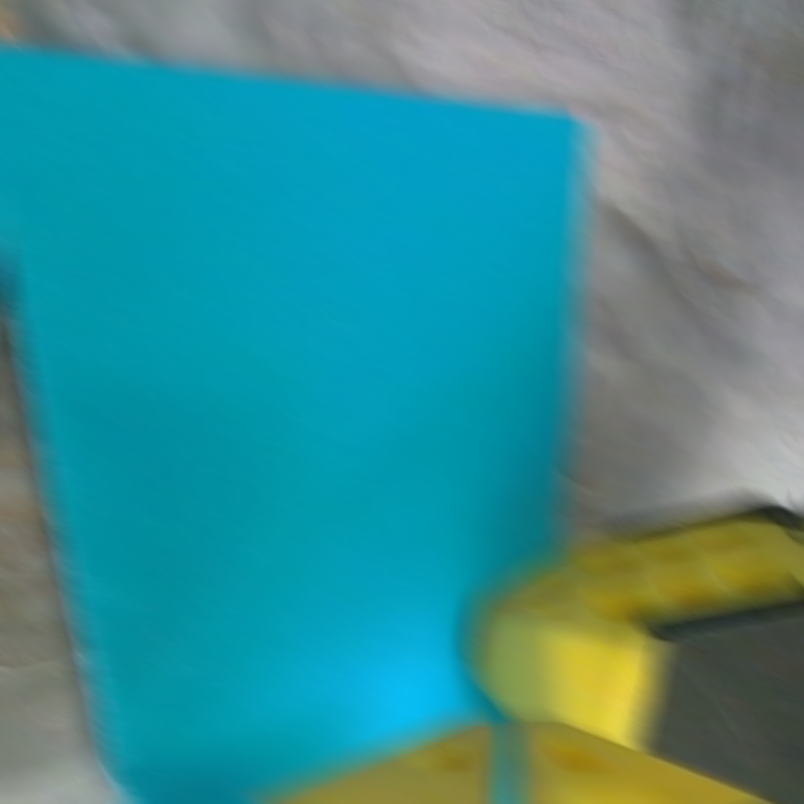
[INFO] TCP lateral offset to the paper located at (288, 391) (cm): 2.9 left
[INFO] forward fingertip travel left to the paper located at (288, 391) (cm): 2.8
